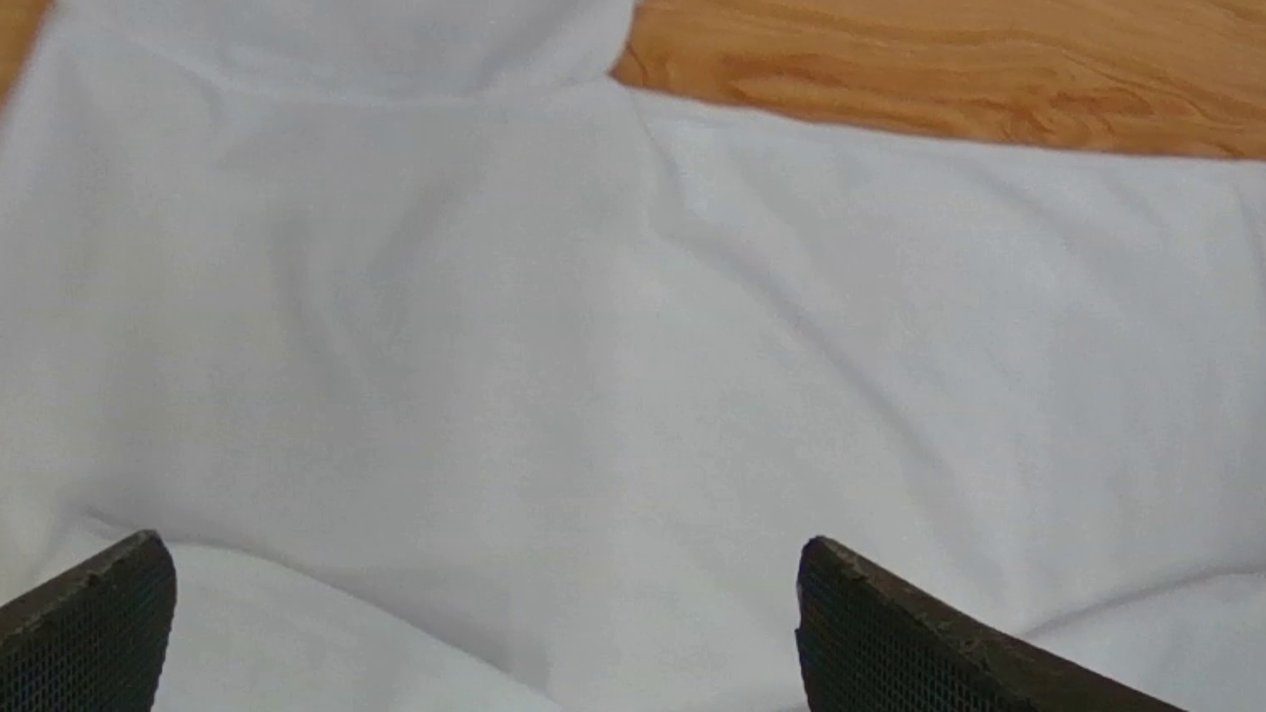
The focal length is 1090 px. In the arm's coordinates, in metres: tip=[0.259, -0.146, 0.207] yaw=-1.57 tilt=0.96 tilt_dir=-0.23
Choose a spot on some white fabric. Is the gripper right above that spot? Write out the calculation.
White fabric: at (454, 323)
Where the gripper would land: (280, 514)
Gap right in the picture ~ 0.055 m
Gap up in the picture ~ 0.063 m
Picture right, in the arm's axes = (cos(yaw), sin(yaw)) = (cos(-1.57), sin(-1.57)) = (0.001, -1.000)
Picture up, in the arm's axes = (-sin(yaw), cos(yaw)) = (1.000, 0.001)
Move = gap right * picture right + gap up * picture up = 0.055 * (0.001, -1.000) + 0.063 * (1.000, 0.001) = (0.063, -0.055) m
Target = tip + move = (0.259, -0.146) + (0.063, -0.055) = (0.322, -0.201) m
Length of the move = sqrt(0.063**2 + (-0.055)**2) = 0.084 m
Lined up (within 0.02 m)? 0.084 >= 0.02, so no
